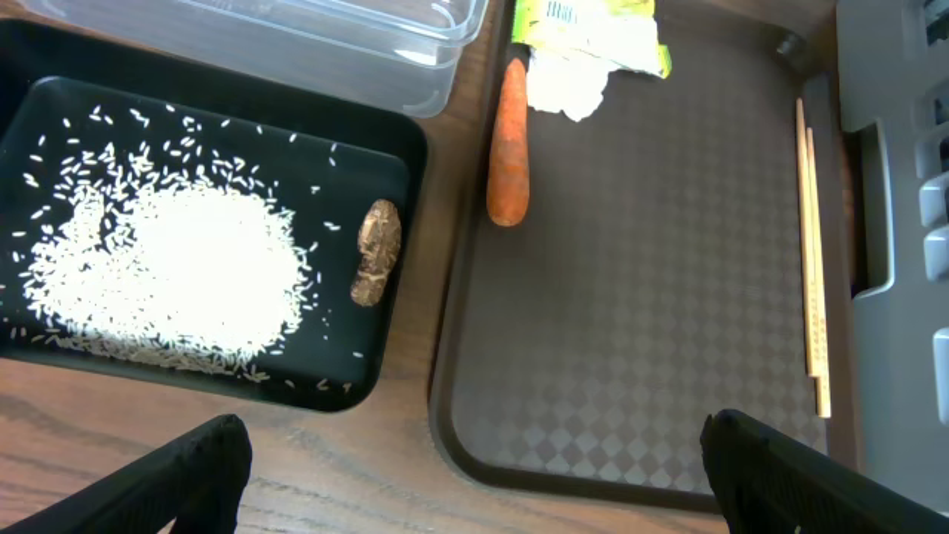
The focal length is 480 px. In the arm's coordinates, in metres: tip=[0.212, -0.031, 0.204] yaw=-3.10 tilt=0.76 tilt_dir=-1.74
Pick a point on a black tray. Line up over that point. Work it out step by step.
Black tray: at (67, 71)
Going straight down, the gripper lands at: (407, 418)
Gap right in the image ≈ -0.235 m
Gap up in the image ≈ 0.217 m
Image right, in the arm's axes = (cos(yaw), sin(yaw)) = (cos(-3.10), sin(-3.10)) = (-0.999, -0.042)
Image up, in the arm's axes = (-sin(yaw), cos(yaw)) = (0.042, -0.999)
Move = gap right × image right + gap up × image up = -0.235 × (-0.999, -0.042) + 0.217 × (0.042, -0.999) = (0.244, -0.207) m
Target = tip + move = (0.212, -0.031) + (0.244, -0.207) = (0.456, -0.238) m
Distance to move = √(0.244² + (-0.207)²) = 0.320 m
Lined up to begin with (within 0.02 m)? 0.320 ≥ 0.02, so no
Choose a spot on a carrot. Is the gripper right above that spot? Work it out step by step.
Carrot: at (509, 172)
Going straight down, the gripper lands at: (407, 418)
Gap right in the image ≈ 0.057 m
Gap up in the image ≈ 0.157 m
Image right, in the arm's axes = (cos(yaw), sin(yaw)) = (cos(-3.10), sin(-3.10)) = (-0.999, -0.042)
Image up, in the arm's axes = (-sin(yaw), cos(yaw)) = (0.042, -0.999)
Move = gap right × image right + gap up × image up = 0.057 × (-0.999, -0.042) + 0.157 × (0.042, -0.999) = (-0.050, -0.159) m
Target = tip + move = (0.212, -0.031) + (-0.050, -0.159) = (0.162, -0.190) m
Distance to move = √((-0.050)² + (-0.159)²) = 0.167 m
Lined up (within 0.02 m)? 0.167 ≥ 0.02, so no
